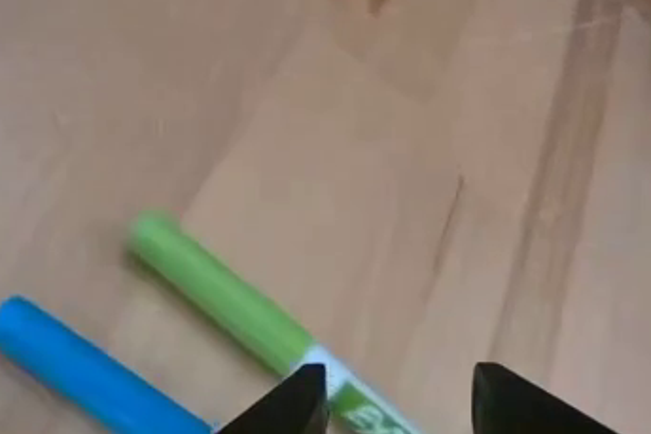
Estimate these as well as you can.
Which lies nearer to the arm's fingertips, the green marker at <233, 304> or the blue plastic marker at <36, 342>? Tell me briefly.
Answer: That would be the green marker.
